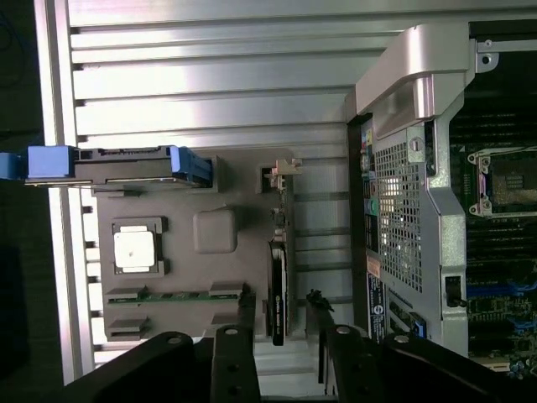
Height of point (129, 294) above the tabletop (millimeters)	24
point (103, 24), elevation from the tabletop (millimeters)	0
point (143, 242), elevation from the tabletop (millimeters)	17
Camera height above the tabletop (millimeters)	367
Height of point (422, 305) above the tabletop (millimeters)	132
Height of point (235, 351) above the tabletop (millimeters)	275
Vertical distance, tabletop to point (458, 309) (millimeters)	157
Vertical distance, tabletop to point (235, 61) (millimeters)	0
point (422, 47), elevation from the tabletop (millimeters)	163
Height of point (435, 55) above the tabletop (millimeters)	164
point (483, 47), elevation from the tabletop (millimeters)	162
